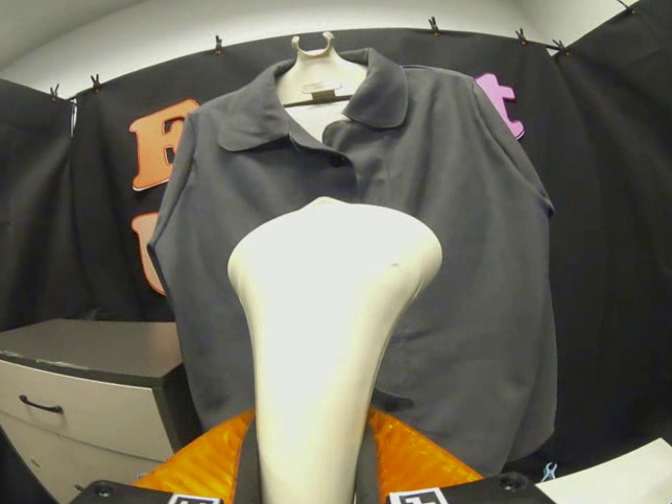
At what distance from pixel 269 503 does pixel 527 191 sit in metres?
0.356

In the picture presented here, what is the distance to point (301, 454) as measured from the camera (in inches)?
3.45

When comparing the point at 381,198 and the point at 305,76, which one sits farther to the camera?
the point at 305,76

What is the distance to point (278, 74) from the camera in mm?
404

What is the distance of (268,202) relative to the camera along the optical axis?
0.365 m

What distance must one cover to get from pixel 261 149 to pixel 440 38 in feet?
3.458

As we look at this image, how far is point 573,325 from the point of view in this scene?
0.894 meters

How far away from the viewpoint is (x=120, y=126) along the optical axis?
1.039 meters

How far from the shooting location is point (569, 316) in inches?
35.38

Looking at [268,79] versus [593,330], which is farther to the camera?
[593,330]

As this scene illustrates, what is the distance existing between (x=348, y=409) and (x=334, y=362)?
0.062 feet

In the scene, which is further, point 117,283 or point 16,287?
point 117,283

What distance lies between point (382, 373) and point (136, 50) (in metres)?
1.700

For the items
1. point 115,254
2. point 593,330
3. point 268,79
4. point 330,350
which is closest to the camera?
point 330,350

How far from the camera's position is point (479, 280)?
323mm

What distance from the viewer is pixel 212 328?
34.4cm

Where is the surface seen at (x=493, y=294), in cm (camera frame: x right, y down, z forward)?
(15.9, 4.7, 31.7)

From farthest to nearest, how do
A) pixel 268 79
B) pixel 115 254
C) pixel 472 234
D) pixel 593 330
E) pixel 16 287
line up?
1. pixel 115 254
2. pixel 593 330
3. pixel 16 287
4. pixel 268 79
5. pixel 472 234

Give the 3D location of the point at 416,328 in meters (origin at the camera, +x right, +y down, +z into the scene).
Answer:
(0.082, 0.087, 0.330)

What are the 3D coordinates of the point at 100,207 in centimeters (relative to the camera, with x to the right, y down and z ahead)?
(-87.9, -20.9, 106.2)

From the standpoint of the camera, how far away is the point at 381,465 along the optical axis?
0.084 metres

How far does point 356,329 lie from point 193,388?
11.90 inches

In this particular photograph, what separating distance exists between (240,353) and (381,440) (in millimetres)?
278
